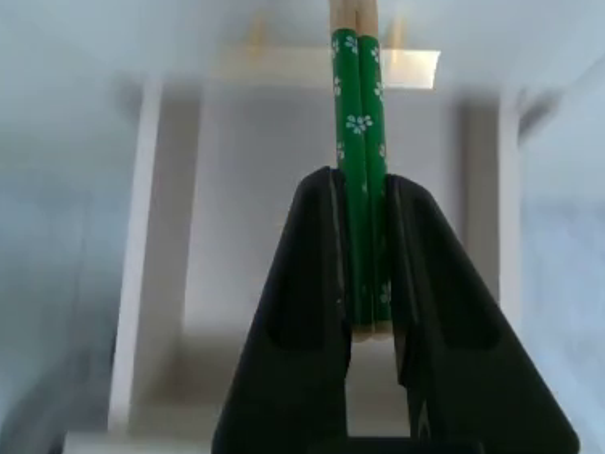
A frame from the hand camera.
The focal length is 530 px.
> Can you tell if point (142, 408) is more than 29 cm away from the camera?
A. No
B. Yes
B. Yes
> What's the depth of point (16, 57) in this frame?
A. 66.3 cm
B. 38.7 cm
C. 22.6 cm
B. 38.7 cm
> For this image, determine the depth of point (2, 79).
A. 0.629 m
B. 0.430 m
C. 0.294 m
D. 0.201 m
B. 0.430 m
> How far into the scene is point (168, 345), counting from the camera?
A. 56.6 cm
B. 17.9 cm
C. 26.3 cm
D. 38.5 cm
A. 56.6 cm
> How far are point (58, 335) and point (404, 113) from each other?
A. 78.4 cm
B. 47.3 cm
A. 78.4 cm
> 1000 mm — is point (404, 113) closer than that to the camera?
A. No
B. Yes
B. Yes
